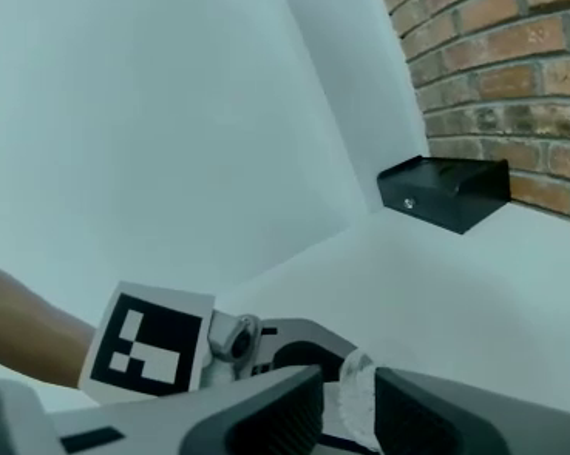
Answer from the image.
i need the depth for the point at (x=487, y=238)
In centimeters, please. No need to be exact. 25 centimeters
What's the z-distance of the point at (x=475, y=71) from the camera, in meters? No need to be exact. 0.26 meters
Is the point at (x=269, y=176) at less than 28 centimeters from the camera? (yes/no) No
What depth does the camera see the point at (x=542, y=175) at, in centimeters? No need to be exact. 21 centimeters
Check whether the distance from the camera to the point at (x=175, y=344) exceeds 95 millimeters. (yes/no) Yes
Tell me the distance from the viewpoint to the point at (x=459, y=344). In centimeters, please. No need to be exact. 16 centimeters
